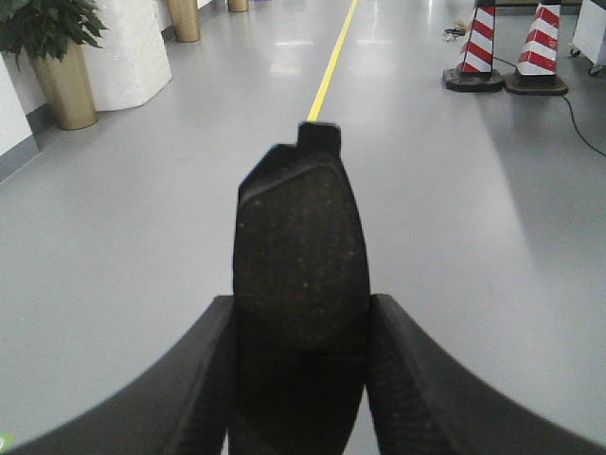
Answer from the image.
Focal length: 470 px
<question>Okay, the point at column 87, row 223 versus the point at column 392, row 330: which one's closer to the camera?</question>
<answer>The point at column 392, row 330.</answer>
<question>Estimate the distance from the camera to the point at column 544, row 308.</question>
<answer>1.50 m.</answer>
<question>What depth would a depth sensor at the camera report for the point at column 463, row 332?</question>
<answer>1.43 m.</answer>
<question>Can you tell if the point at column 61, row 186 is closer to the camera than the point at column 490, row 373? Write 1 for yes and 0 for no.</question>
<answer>0</answer>
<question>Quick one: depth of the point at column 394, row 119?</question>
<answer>2.78 m.</answer>
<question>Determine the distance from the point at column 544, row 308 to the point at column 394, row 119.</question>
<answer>1.56 m.</answer>
